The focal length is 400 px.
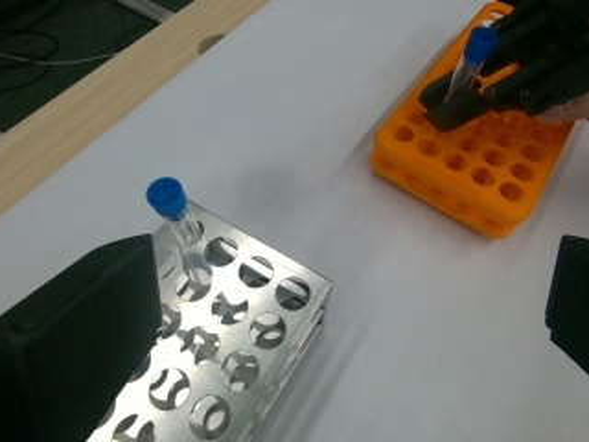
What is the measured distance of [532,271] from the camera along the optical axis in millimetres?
297

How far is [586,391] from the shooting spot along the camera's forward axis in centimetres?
25.4

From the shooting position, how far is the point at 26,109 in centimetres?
130.6

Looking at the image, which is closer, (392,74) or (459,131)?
(459,131)

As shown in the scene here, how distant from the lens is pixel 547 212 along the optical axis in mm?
324

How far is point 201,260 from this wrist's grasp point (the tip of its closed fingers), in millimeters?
129

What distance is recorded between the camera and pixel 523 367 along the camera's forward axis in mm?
262

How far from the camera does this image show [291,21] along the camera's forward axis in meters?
0.45

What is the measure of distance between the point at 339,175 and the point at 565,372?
0.22 meters

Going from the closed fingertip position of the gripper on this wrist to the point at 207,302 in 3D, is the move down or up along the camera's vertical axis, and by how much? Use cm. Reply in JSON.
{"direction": "down", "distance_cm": 3.5}

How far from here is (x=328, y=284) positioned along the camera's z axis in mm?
215

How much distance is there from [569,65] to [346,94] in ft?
0.68

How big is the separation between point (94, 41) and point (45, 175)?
1.35 m

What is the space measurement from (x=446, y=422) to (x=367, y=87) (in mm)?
303

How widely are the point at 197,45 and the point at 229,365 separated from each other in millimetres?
389

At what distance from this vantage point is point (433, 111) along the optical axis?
0.912ft

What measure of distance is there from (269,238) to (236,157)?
86 millimetres

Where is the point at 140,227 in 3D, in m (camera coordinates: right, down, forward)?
(-0.119, 0.005, 0.317)

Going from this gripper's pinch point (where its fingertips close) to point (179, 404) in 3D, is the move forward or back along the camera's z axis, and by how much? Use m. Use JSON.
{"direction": "forward", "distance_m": 0.074}

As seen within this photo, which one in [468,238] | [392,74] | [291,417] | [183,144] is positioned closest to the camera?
[291,417]

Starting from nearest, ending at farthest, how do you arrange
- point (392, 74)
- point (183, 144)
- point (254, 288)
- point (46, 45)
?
point (254, 288), point (183, 144), point (392, 74), point (46, 45)

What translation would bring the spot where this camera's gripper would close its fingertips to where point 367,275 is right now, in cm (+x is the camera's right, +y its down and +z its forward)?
(3.8, 3.3, 18.3)

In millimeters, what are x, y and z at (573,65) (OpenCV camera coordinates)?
(158, -88, 216)

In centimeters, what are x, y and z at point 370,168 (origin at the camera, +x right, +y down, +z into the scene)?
(6.7, -4.6, 34.6)

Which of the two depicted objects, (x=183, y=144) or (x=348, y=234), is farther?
(x=183, y=144)

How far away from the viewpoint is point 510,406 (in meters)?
0.25

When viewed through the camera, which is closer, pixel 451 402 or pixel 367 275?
pixel 451 402
